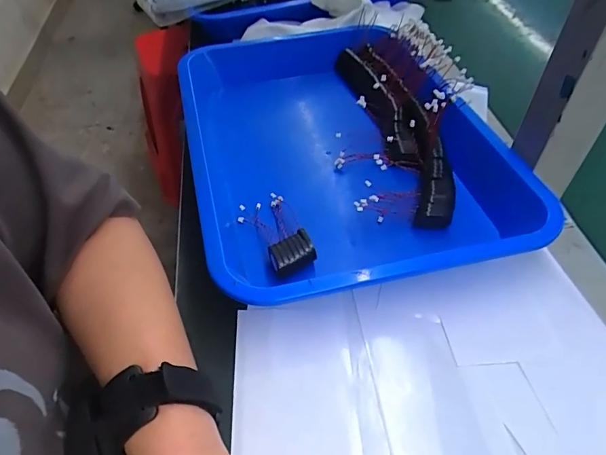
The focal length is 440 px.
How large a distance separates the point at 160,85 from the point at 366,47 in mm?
773

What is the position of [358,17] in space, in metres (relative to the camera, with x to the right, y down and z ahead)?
(0.067, -0.258, 0.550)

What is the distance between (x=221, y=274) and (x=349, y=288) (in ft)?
0.34

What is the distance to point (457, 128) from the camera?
1.377 feet

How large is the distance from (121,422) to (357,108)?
36.2 centimetres

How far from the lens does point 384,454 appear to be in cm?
27.2

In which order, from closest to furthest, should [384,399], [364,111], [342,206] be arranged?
[384,399] → [342,206] → [364,111]

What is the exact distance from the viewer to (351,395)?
29.2 centimetres

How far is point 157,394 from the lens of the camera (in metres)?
0.24

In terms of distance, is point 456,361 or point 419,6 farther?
point 419,6

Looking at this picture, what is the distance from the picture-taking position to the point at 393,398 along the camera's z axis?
11.57 inches

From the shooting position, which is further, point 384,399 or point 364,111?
point 364,111

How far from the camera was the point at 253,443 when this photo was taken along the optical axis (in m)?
0.27

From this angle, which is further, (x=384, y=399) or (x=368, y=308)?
(x=368, y=308)

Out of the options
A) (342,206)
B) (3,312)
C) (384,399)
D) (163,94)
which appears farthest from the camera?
(163,94)

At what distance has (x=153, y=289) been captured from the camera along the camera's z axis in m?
0.29

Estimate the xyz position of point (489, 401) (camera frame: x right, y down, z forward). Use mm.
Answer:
(119, 112, 294)

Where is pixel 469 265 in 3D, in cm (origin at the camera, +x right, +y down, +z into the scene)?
(12.7, 2.9, 34.8)

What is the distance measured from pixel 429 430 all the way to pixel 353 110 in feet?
1.04

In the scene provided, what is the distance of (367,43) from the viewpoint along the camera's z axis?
0.54 meters

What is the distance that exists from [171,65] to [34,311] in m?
0.98

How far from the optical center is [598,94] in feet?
1.12

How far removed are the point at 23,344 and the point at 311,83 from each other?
0.41 meters
